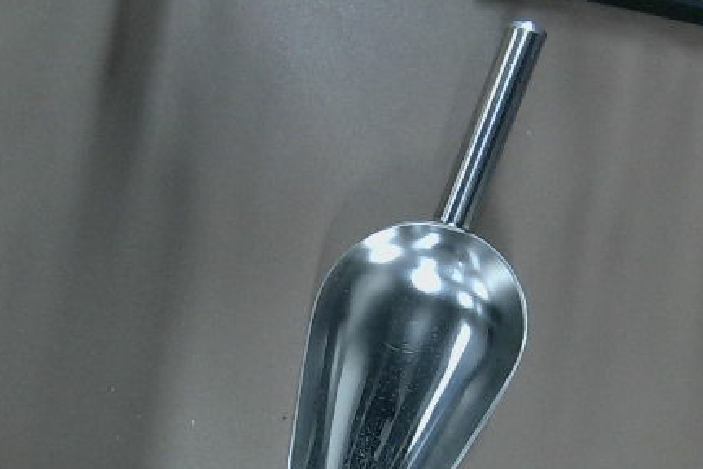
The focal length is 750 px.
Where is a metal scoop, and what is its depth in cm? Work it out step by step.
Position in the image: (420, 313)
Endpoints: (373, 235), (524, 310)
Span in the image = sqrt((524 - 373)^2 + (310 - 235)^2) = 169 px
Real span: about 7.6 cm
Distance = focal length * real span / span in the image = 750 * 7.6 / 169 = 33.7 cm
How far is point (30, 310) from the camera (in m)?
0.376
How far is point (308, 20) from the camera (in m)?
0.382
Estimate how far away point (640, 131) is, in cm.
38.6
